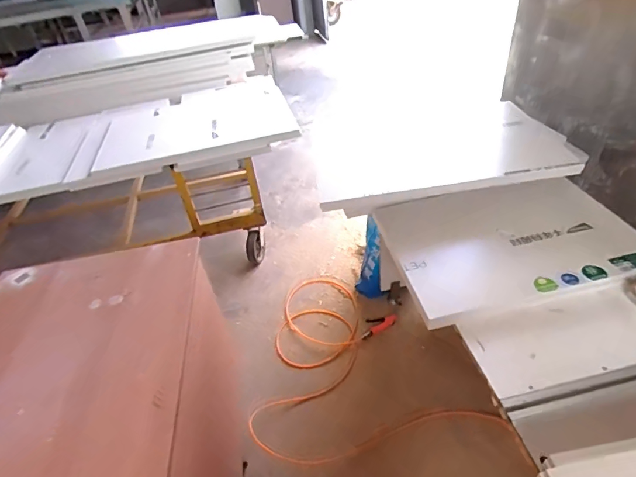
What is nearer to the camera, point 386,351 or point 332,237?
point 386,351

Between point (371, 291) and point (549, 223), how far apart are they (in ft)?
3.279

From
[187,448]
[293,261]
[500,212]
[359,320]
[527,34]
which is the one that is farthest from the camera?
[293,261]

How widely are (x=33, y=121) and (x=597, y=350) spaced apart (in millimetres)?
2605

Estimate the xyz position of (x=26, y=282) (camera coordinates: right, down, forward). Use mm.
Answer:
(-851, 129, 1165)

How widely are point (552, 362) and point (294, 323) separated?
1282 mm

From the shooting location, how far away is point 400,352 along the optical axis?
5.973 feet

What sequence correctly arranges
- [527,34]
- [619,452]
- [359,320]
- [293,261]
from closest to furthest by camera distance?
[619,452] < [527,34] < [359,320] < [293,261]

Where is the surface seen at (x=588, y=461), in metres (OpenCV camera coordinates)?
(0.406, 0.334, 0.599)

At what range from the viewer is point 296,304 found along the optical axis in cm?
200.6

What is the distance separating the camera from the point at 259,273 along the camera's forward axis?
2.257m

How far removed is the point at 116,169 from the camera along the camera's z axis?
5.260 feet

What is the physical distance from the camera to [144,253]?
1.205 meters

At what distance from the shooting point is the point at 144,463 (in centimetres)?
75.4

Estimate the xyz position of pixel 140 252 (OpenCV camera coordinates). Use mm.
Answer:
(-538, 43, 1211)

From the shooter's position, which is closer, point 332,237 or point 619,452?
point 619,452

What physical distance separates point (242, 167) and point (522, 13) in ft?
4.369

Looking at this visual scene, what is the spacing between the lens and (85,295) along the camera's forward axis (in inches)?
44.68

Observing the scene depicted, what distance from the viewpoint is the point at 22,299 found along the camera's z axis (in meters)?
1.110

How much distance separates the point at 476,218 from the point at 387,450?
925 millimetres

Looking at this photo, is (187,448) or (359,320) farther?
(359,320)

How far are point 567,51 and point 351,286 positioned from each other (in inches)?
51.37

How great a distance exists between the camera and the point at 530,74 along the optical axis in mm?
1486
